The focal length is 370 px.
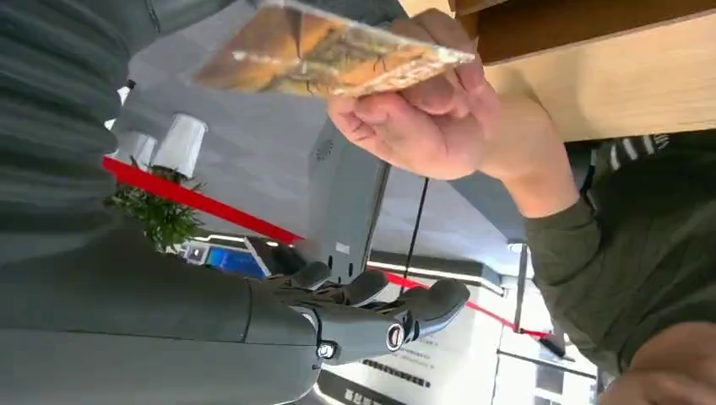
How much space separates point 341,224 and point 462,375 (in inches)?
176.30

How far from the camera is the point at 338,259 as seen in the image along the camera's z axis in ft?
4.110

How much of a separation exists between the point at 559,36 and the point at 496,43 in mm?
38

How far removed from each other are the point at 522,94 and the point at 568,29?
268mm

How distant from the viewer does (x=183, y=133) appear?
2.655 m

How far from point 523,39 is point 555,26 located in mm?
18

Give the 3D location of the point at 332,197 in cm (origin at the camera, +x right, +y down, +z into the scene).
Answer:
(-9.2, -2.7, 127.1)

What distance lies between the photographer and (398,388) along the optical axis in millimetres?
5254

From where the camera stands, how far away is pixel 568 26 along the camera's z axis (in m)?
0.208

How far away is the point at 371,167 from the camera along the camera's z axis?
1.429m

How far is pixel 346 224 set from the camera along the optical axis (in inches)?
51.38

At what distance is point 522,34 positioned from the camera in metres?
0.226

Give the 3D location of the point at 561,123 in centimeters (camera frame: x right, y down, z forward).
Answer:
(28.0, -11.2, 50.1)

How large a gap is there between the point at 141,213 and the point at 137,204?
3.38 inches

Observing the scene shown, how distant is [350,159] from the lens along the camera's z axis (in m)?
1.344

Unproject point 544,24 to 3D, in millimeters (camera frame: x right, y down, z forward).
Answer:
(112, -109, 219)

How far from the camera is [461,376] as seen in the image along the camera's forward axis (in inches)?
192.45
